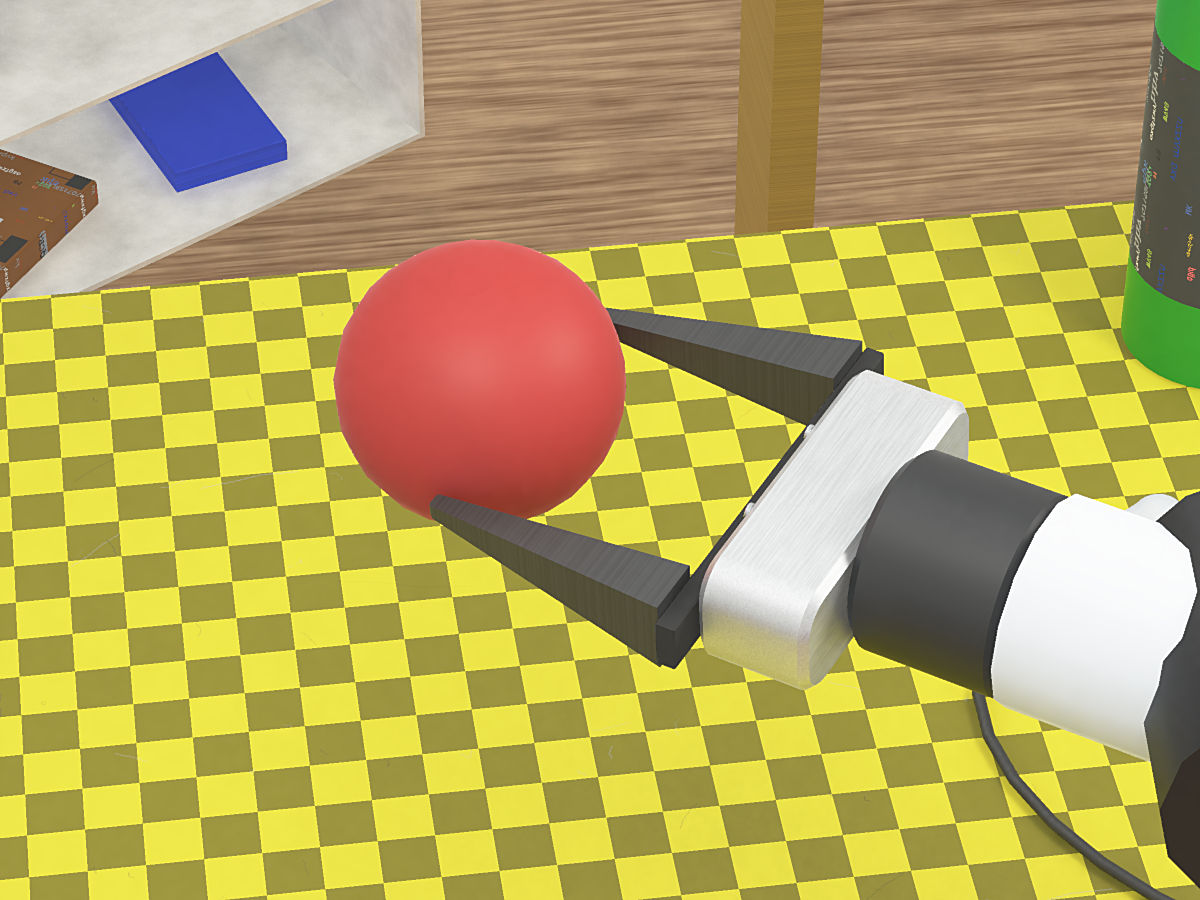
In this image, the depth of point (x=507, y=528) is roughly 106.2 cm.
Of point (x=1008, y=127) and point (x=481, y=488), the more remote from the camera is point (x=1008, y=127).
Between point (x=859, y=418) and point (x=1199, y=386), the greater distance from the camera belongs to point (x=1199, y=386).
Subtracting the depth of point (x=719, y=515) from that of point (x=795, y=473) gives -47.6 cm.
